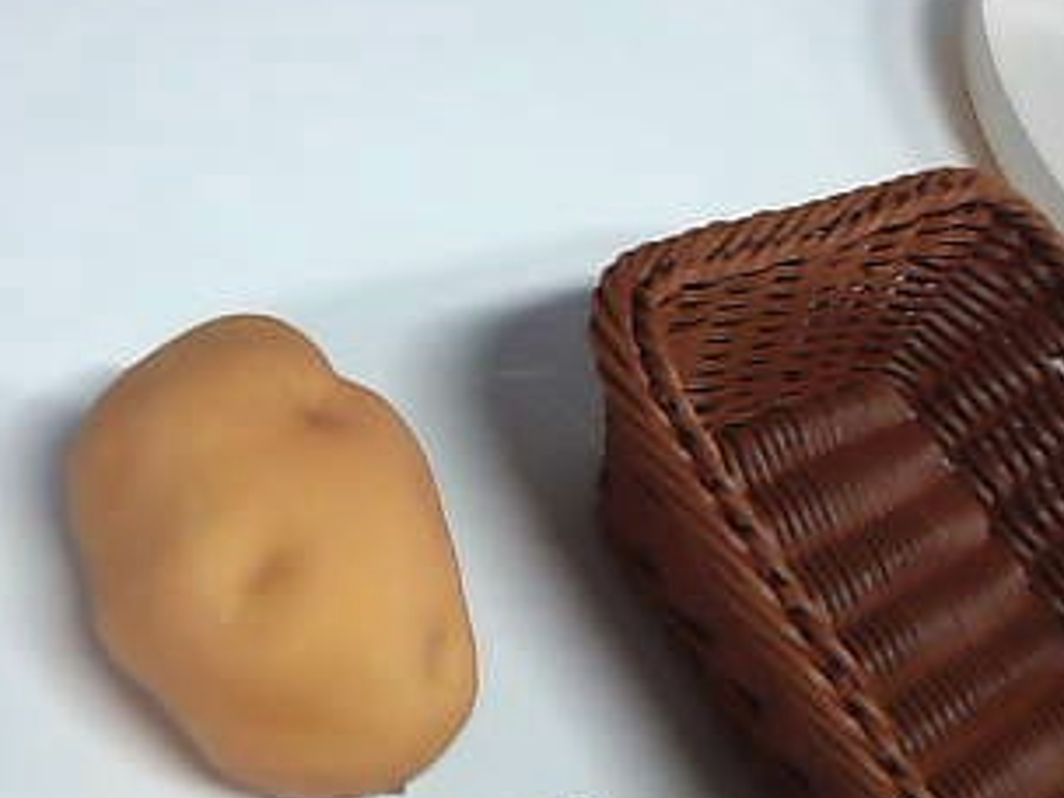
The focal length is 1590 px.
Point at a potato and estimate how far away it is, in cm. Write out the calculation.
Position in the image: (274, 554)
Edge pixels: (85, 620), (444, 515)
Size in pixels = √((444 − 85)² + (620 − 515)²) = 374 px
Physical size ≈ 6.7 cm
Distance = focal length × physical size / size in pixels = 1590 × 6.7 / 374 = 28.5 cm
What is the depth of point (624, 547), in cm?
38.2
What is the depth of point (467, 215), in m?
0.427
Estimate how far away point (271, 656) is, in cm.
26.7
